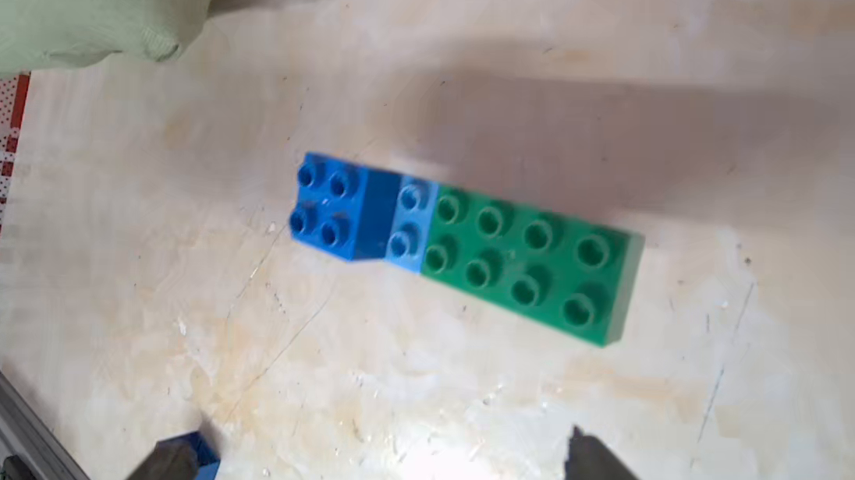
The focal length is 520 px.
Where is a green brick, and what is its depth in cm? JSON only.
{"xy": [539, 262], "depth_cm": 16.1}
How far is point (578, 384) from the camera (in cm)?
22.2
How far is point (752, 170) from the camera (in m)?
0.19
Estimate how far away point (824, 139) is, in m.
0.18
